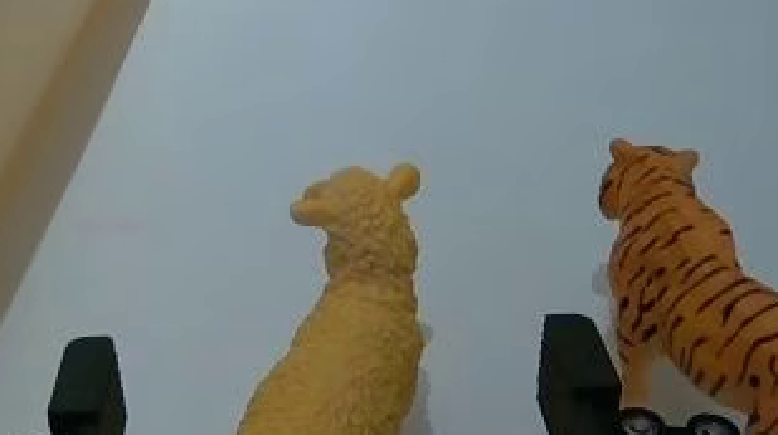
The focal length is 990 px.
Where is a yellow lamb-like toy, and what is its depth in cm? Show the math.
Location: (323, 401)
Opposite edges: (278, 359), (414, 406)
Size in the image = sqrt((414 - 278)**2 + (406 - 359)**2) = 144 px
Physical size ~ 2.9 cm
Distance from the camera = focal length * physical size / size in the image = 990 * 2.9 / 144 = 19.9 cm
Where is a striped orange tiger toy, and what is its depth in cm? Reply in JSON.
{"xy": [764, 385], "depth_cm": 19.1}
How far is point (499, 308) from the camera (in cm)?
27.3
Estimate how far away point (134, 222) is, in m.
0.288
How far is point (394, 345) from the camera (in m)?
0.201
